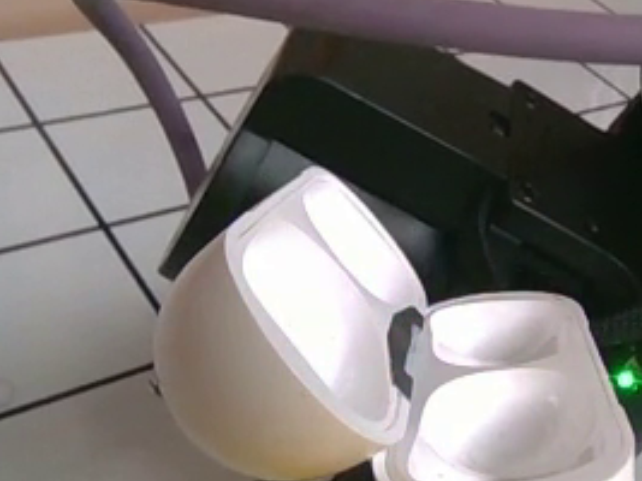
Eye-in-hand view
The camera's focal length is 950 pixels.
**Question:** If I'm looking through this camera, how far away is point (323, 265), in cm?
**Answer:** 8.6 cm

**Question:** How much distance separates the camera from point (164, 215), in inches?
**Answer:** 20.7 in

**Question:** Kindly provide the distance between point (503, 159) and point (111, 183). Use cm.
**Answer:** 38.2 cm

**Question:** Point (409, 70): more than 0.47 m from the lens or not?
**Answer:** nope

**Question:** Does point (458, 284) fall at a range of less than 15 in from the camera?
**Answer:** yep

